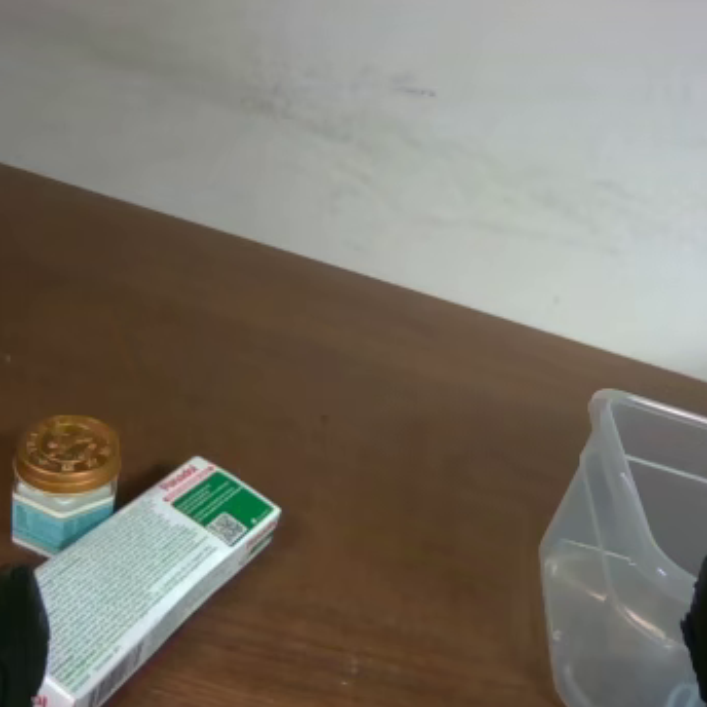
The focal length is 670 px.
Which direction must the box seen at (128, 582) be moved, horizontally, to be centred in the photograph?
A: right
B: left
A: right
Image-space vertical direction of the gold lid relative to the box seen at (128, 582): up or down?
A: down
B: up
B: up
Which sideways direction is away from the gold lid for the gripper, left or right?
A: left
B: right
B: right
